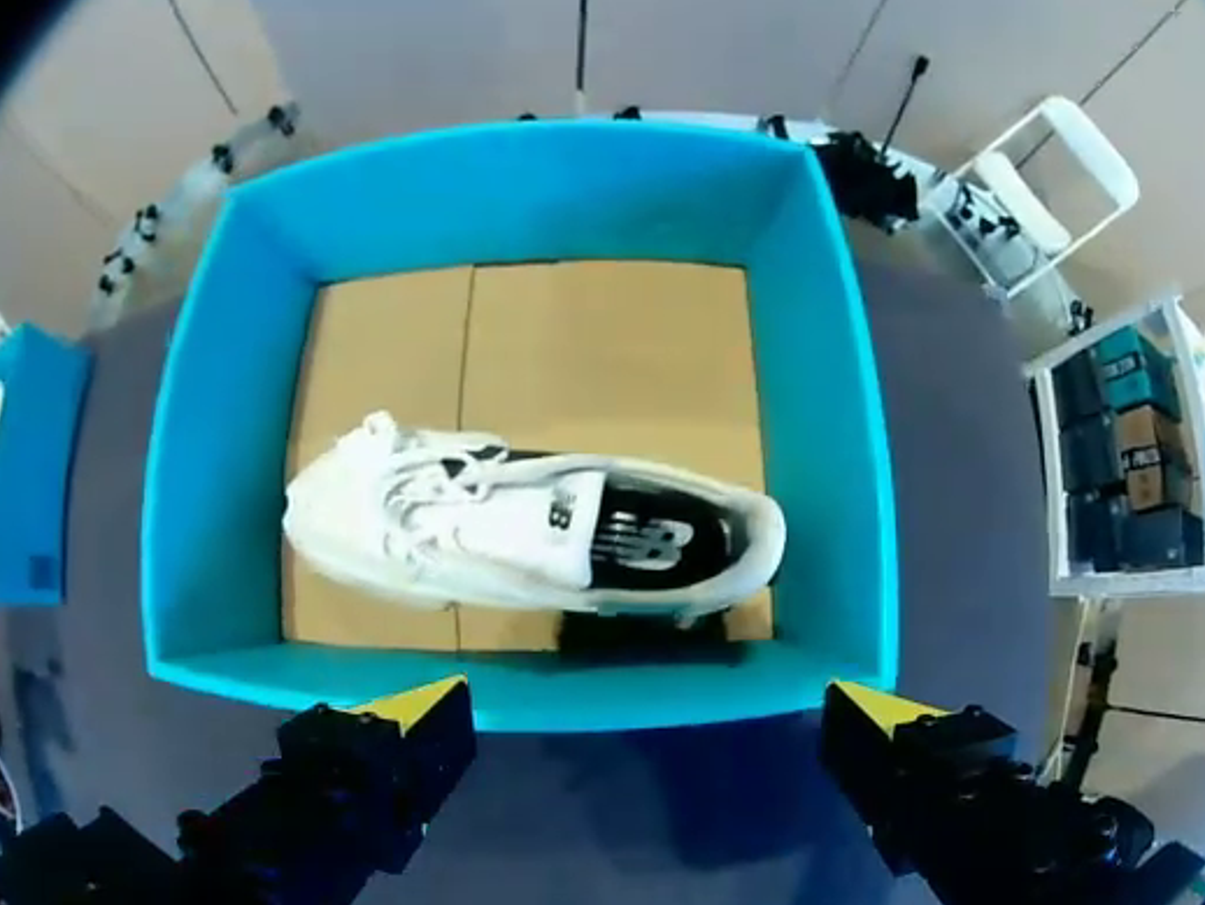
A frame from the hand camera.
<question>Along the viewing direction, how far away is the shoebox located at <547, 191>?
a) 41.6 centimeters
b) 25.8 centimeters</question>
<answer>b</answer>
<question>Along the viewing direction, how far away is the folded-out tongue?
a) 21.0 centimeters
b) 40.1 centimeters</question>
<answer>a</answer>
<question>Along the viewing direction, how far away is the insole located at <659, 540>?
a) 42.6 centimeters
b) 27.1 centimeters</question>
<answer>b</answer>
